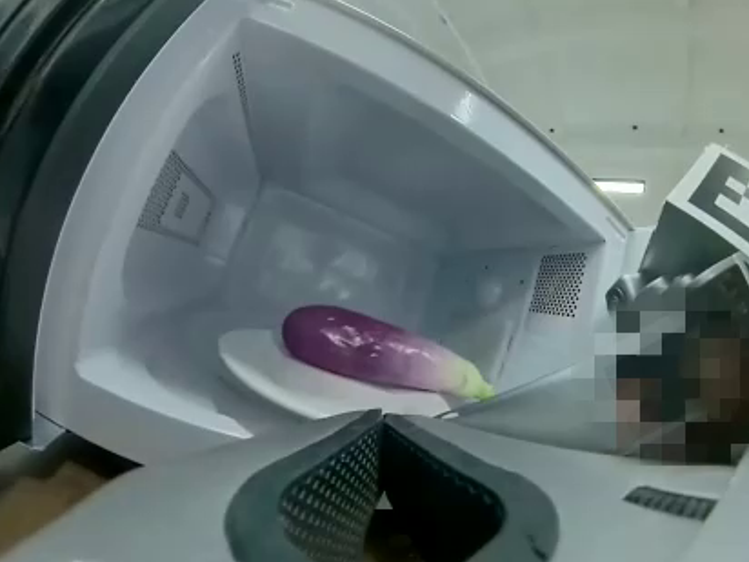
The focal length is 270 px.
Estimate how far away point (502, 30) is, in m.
2.102
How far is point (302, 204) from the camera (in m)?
0.350
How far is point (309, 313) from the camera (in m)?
0.192
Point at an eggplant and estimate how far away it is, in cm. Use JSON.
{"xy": [342, 342], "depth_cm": 18.2}
